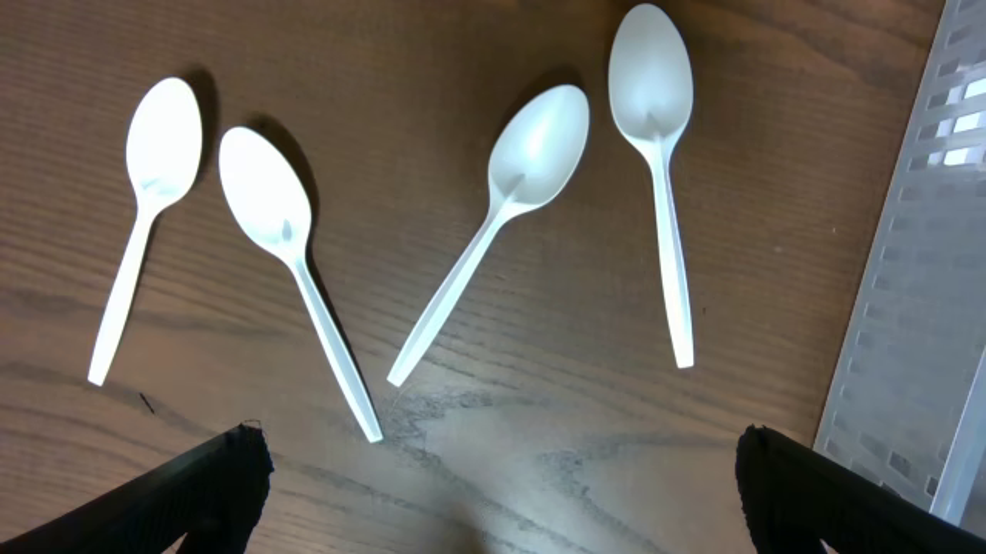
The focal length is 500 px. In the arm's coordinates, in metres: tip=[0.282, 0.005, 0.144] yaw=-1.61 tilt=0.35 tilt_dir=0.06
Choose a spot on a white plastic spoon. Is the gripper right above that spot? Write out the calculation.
White plastic spoon: at (539, 146)
Spot straight below the gripper: (505, 313)
Error right in the image: about 0.015 m
Error up in the image: about 0.080 m
Image right, in the arm's axes = (cos(yaw), sin(yaw)) = (cos(-1.61), sin(-1.61)) = (-0.039, -0.999)
Image up, in the arm's axes = (-sin(yaw), cos(yaw)) = (0.999, -0.039)
Move = error right * image right + error up * image up = 0.015 * (-0.039, -0.999) + 0.080 * (0.999, -0.039) = (0.079, -0.018) m
Goal = tip + move = (0.282, 0.005) + (0.079, -0.018) = (0.361, -0.013) m
Distance to move = sqrt(0.079^2 + (-0.018)^2) = 0.081 m
Lined up (within 0.02 m)? 0.081 >= 0.02, so no
